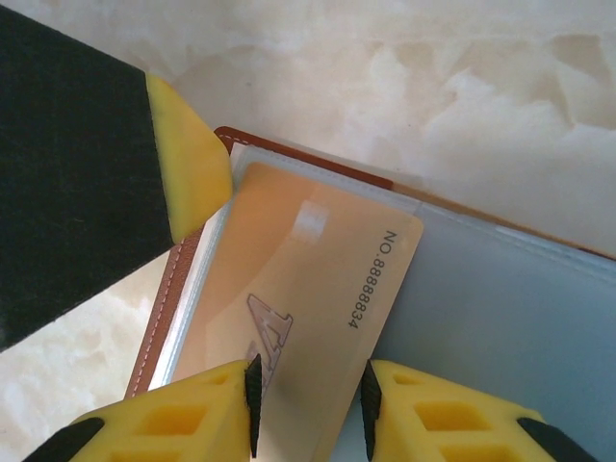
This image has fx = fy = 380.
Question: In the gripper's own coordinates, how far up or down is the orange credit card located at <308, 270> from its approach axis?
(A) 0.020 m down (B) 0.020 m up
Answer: B

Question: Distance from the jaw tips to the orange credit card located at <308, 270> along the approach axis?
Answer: 0.018 m

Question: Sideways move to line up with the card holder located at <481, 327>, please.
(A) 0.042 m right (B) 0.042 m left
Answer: A

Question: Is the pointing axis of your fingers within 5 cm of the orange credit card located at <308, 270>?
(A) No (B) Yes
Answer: B

